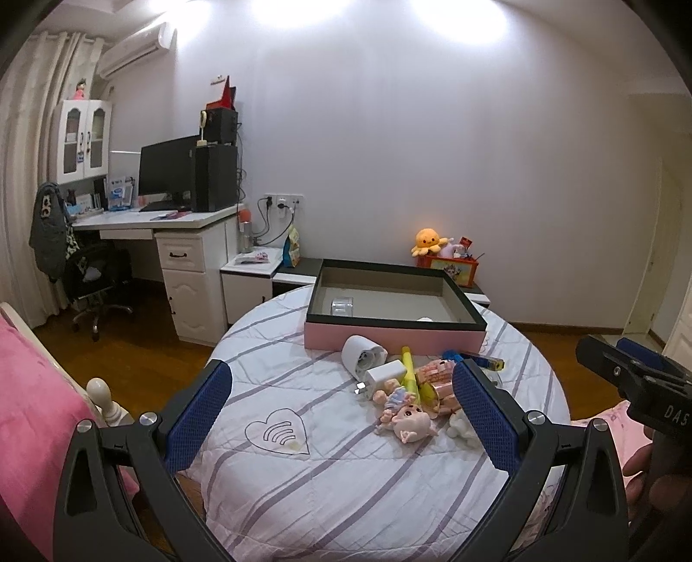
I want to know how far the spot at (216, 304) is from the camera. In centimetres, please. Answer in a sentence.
The camera depth at the spot at (216, 304) is 131cm.
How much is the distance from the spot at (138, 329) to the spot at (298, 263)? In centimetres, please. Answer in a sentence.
Measured in 3D, the distance from the spot at (138, 329) to the spot at (298, 263) is 118cm.
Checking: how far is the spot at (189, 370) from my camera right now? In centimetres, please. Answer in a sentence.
From the viewpoint of this photo, the spot at (189, 370) is 118cm away.
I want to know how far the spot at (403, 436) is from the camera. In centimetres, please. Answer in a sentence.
Looking through the camera, the spot at (403, 436) is about 23cm away.
